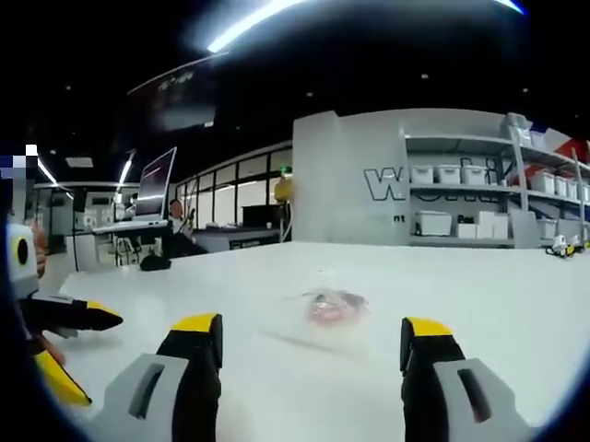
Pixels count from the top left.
Query: If you measured straight from the monitor located at <157, 179> to the spot at pixel <319, 190> with a ruler, what would you get? Use m. Roughly is fine.
Result: 2.4 m
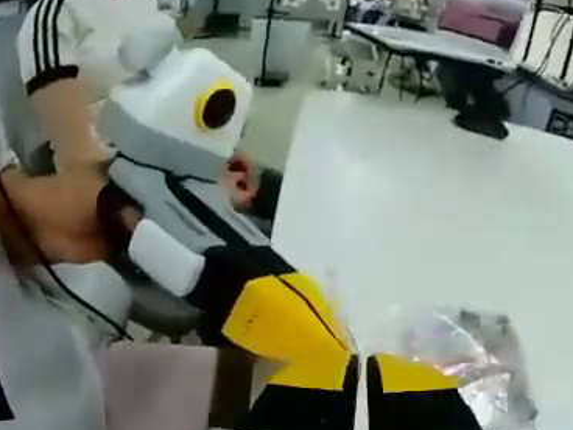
Query: If you measured straight from the desk located at <433, 49> to the spot at pixel <290, 193> with a ruler, what would you get? Use m. Roughly is fine.
Result: 0.4 m
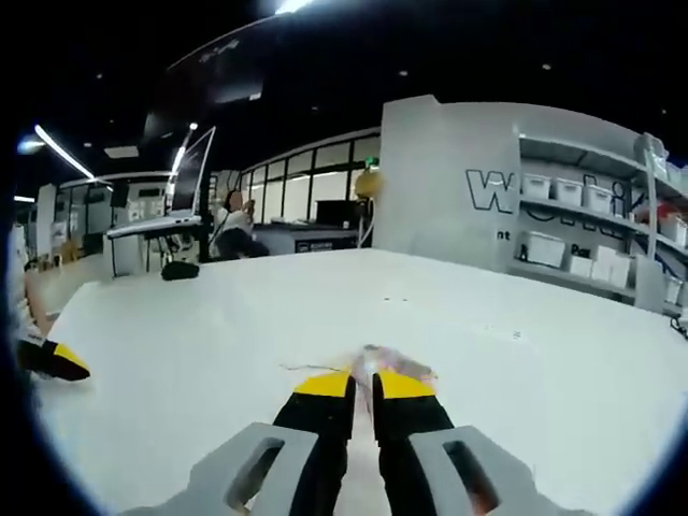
Query: If you measured straight from the spot at pixel <171, 263> to the spot at pixel <177, 355> with a ruler, what would you get? Use m. Roughly is fine.
Result: 0.4 m
